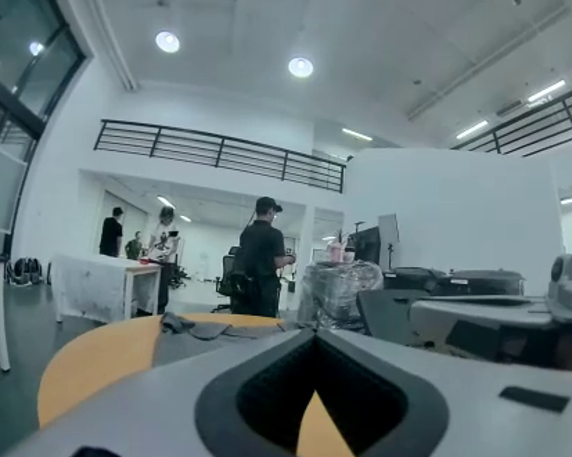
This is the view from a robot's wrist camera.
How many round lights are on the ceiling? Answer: There are two round lights on the ceiling.
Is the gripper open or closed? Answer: Closed, with its tips together
Can you tell how far pixel x=445, y=125 is from the camera? Answer: 5.48m.
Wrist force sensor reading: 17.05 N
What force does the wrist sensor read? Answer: 17.05 N
How much is the distance from pixel x=464, y=345 to the shirt near x=195, y=327? Answer: 0.88m.
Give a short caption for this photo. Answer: People working in a bright, high-ceilinged workshop
